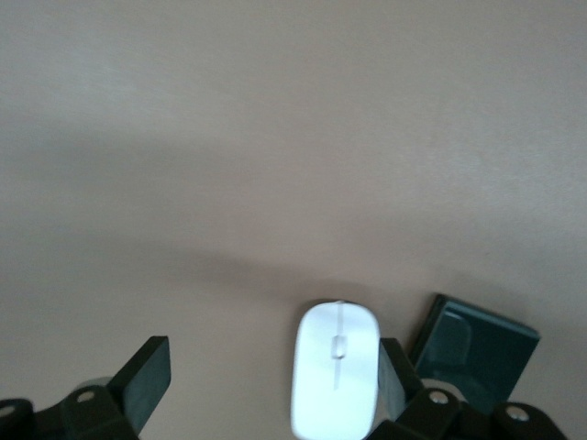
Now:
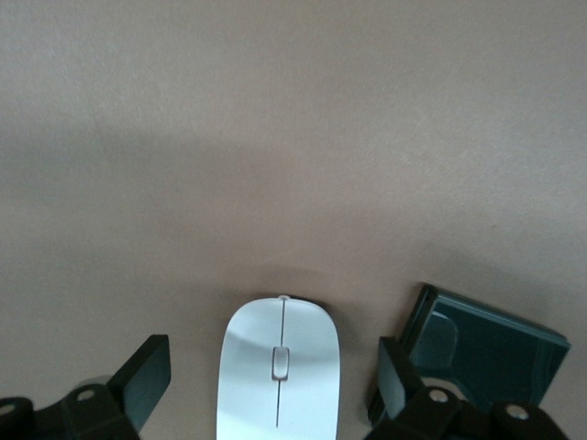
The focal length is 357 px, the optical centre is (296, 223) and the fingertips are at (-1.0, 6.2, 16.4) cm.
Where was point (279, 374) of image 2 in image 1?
[338, 353]
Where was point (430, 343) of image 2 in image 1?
[445, 341]
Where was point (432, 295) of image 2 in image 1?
[443, 301]
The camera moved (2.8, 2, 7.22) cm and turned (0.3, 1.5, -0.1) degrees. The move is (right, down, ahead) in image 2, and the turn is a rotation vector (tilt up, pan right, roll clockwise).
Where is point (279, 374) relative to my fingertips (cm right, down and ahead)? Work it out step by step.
In image 1: (338, 353)
Lens distortion: small
With the camera's turn undone = (338, 353) rotated by (-0.3, -1.5, 0.1) degrees = (328, 355)
Shift in x = 328 - 279 = 49 px
Pixels from centre = 328 - 296 = 32 px
Depth = (focal length * move right - pixels from centre * move ahead) / shift = (357 * 2.8 - 32 * 7.22) / 49 = (999.6 - 231.04) / 49 = 768.56 / 49 = 15.7 cm
Right of the camera = (x - centre x) * depth / focal length = (279 - 296) * 15.7 / 357 = -0.7 cm
Down from the camera = (y - centre y) * depth / focal length = (374 - 223) * 15.7 / 357 = 6.6 cm
Offset = (right, down, depth) - fingertips = (-0.7, 6.6, 15.7) - (-1.0, 6.2, 16.4) = (0.3, 0.4, -0.7) cm
Would closing now pinch that exact spot? yes
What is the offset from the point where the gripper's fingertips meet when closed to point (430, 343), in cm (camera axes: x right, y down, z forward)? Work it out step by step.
In image 1: (445, 341)
Lens distortion: small
With the camera's turn undone = (445, 341) rotated by (-0.3, -1.5, 0.1) degrees = (434, 342)
Shift in x = 434 - 430 = 4 px, too small to triangulate
Depth ≈ 16.7 cm
Right of the camera = (x - centre x) * depth / focal length = (430 - 296) * 16.7 / 357 = 6.3 cm
Down from the camera = (y - centre y) * depth / focal length = (343 - 223) * 16.7 / 357 = 5.6 cm
Offset = (right, down, depth) - fingertips = (6.3, 5.6, 16.7) - (-1.0, 6.2, 16.4) = (7.3, -0.6, 0.3) cm
Would closing now pinch that exact spot? no
